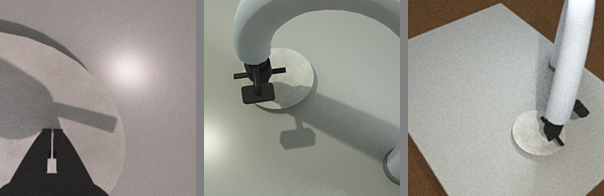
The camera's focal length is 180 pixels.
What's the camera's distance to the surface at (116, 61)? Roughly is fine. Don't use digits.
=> fourteen centimetres
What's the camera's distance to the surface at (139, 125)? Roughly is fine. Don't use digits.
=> seventeen centimetres
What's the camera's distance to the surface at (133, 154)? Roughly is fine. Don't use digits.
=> nineteen centimetres
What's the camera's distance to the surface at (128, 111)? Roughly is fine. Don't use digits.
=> sixteen centimetres
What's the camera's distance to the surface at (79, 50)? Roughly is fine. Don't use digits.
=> thirteen centimetres
